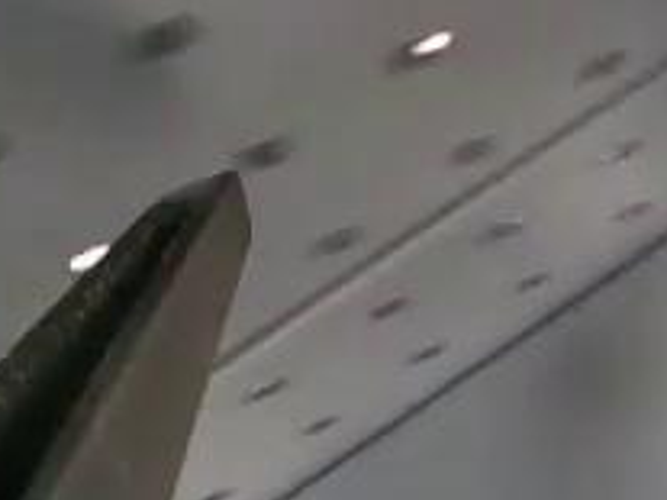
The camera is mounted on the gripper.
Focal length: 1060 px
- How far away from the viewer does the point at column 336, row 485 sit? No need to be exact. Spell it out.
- nine inches
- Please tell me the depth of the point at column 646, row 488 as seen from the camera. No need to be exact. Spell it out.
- eight inches
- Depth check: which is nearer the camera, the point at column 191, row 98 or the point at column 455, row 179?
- the point at column 191, row 98
